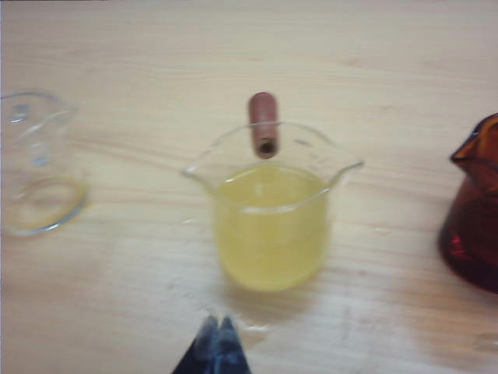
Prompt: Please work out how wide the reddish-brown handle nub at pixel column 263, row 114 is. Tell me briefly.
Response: Best guess: 1.4 cm.

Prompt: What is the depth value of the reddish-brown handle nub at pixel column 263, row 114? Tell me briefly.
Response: Somewhere near 19.7 cm.

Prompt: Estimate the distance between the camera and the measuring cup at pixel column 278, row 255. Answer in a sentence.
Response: The depth is 15.4 cm.

